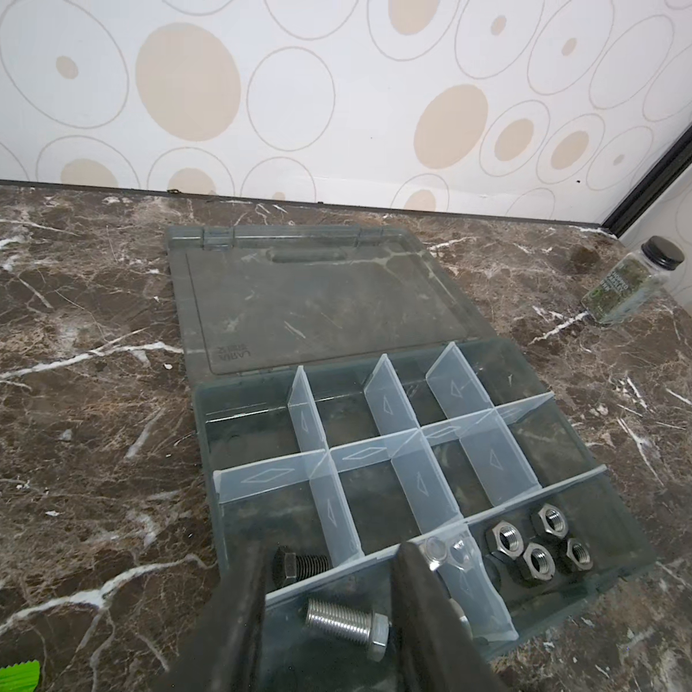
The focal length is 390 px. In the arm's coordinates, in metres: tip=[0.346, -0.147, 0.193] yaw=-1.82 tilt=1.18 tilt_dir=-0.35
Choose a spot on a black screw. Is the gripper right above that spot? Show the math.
Black screw: at (292, 568)
Where the gripper would land: (248, 646)
Offset right in the picture ≈ 0.021 m
Offset up in the picture ≈ 0.036 m
Picture right, in the arm's axes = (cos(yaw), sin(yaw)) = (cos(-1.82), sin(-1.82)) = (-0.247, -0.969)
Picture up, in the arm's axes = (-sin(yaw), cos(yaw)) = (0.969, -0.247)
Move = offset right * picture right + offset up * picture up = 0.021 * (-0.247, -0.969) + 0.036 * (0.969, -0.247) = (0.030, -0.029) m
Goal = tip + move = (0.346, -0.147) + (0.030, -0.029) = (0.376, -0.176) m
Distance to move = sqrt(0.030^2 + (-0.029)^2) = 0.042 m
Lined up (within 0.02 m)? 0.042 >= 0.02, so no
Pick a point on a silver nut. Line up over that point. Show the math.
Silver nut: at (503, 537)
Where the gripper would land: (248, 646)
Offset right in the picture ≈ 0.192 m
Offset up in the picture ≈ 0.068 m
Picture right, in the arm's axes = (cos(yaw), sin(yaw)) = (cos(-1.82), sin(-1.82)) = (-0.247, -0.969)
Picture up, in the arm's axes = (-sin(yaw), cos(yaw)) = (0.969, -0.247)
Move = offset right * picture right + offset up * picture up = 0.192 * (-0.247, -0.969) + 0.068 * (0.969, -0.247) = (0.018, -0.203) m
Goal = tip + move = (0.346, -0.147) + (0.018, -0.203) = (0.364, -0.350) m
Distance to move = sqrt(0.018^2 + (-0.203)^2) = 0.204 m
Lined up before the move (within 0.02 m)? 0.204 >= 0.02, so no
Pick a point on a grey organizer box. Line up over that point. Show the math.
Grey organizer box: at (364, 448)
Where the gripper would land: (248, 646)
Offset right in the picture ≈ 0.064 m
Offset up in the picture ≈ 0.104 m
Picture right, in the arm's axes = (cos(yaw), sin(yaw)) = (cos(-1.82), sin(-1.82)) = (-0.247, -0.969)
Picture up, in the arm's axes = (-sin(yaw), cos(yaw)) = (0.969, -0.247)
Move = offset right * picture right + offset up * picture up = 0.064 * (-0.247, -0.969) + 0.104 * (0.969, -0.247) = (0.085, -0.088) m
Goal = tip + move = (0.346, -0.147) + (0.085, -0.088) = (0.431, -0.235) m
Distance to move = sqrt(0.085^2 + (-0.088)^2) = 0.122 m
Lined up before the move (within 0.02 m)? 0.122 >= 0.02, so no
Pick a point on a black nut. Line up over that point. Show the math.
Black nut: at (576, 558)
Where the gripper would land: (248, 646)
Offset right in the picture ≈ 0.258 m
Offset up in the picture ≈ 0.056 m
Picture right, in the arm's axes = (cos(yaw), sin(yaw)) = (cos(-1.82), sin(-1.82)) = (-0.247, -0.969)
Picture up, in the arm's axes = (-sin(yaw), cos(yaw)) = (0.969, -0.247)
Move = offset right * picture right + offset up * picture up = 0.258 * (-0.247, -0.969) + 0.056 * (0.969, -0.247) = (-0.009, -0.264) m
Goal = tip + move = (0.346, -0.147) + (-0.009, -0.264) = (0.337, -0.411) m
Distance to move = sqrt((-0.009)^2 + (-0.264)^2) = 0.264 m
Lined up before the move (within 0.02 m)? 0.264 >= 0.02, so no
